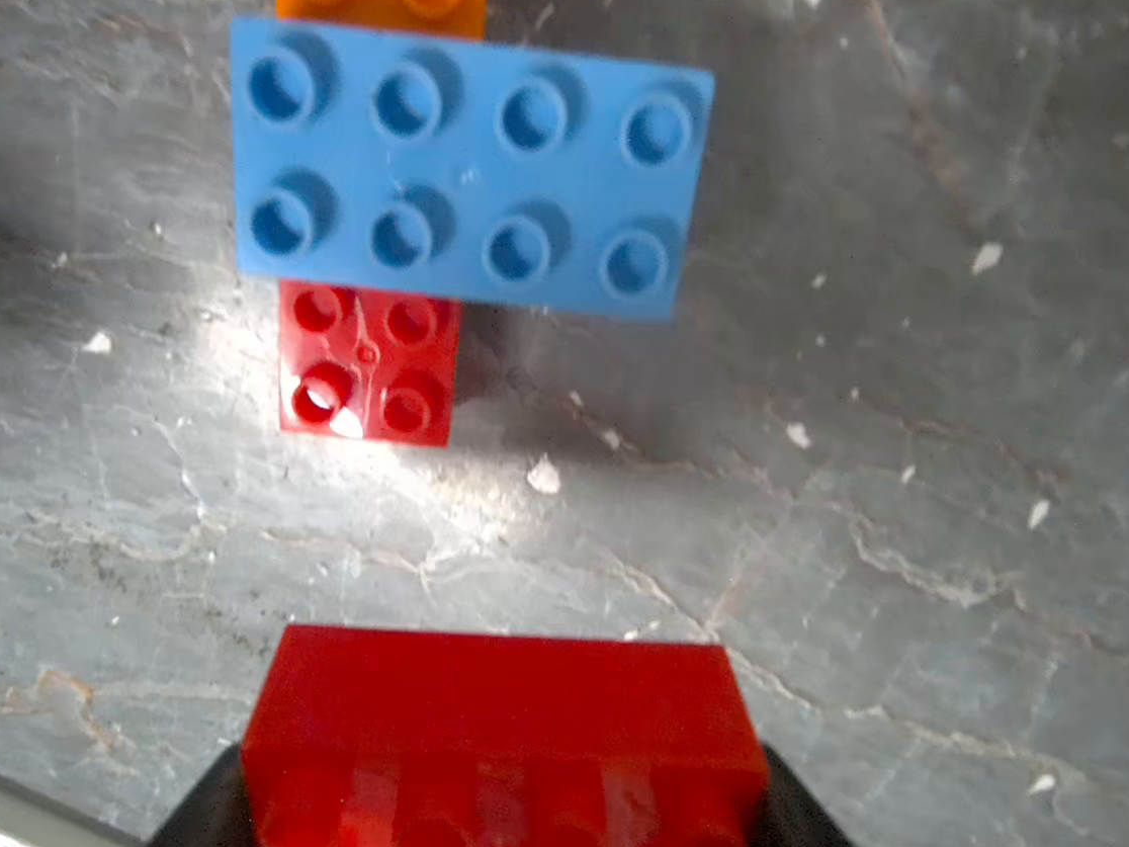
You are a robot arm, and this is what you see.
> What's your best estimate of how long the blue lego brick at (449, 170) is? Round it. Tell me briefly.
Estimated 6 cm.
